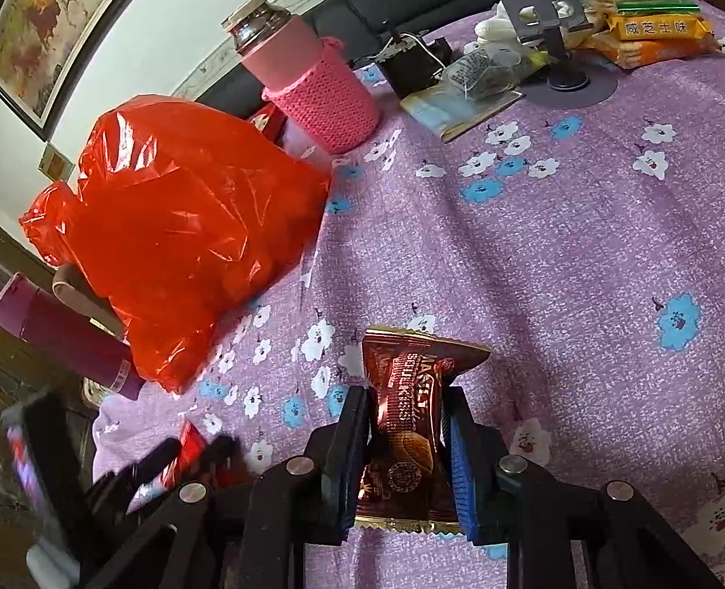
1. Checking: how far is the brown foil snack packet at (405, 429) from my camera right now? Don't use digits.
Four inches
2. As seen in the photo, which lies farther from the camera: the grey phone stand at (546, 19) or the pink-sleeved bottle at (312, 84)?
The pink-sleeved bottle
3. Distance from the surface at (326, 270) to the pink-sleeved bottle at (312, 84)? Don't use digits.
Seven inches
4. Judging by depth only, is the surface at (261, 489) nearer to the viewer than the red plastic bag at (177, 230)? True or false?
True
5. Is the distance from the camera to the surface at (692, 345) smaller than the distance from the camera to the surface at (119, 404)? True or false?
True
6. Could you figure out which of the surface at (550, 520) and the surface at (326, 270) is farther away?
The surface at (326, 270)
7. Depth estimate for the surface at (129, 365), please. Don't use digits.
Fourteen inches
8. What distance is the surface at (512, 251) from the camera at? Don't use digits.
Seven inches
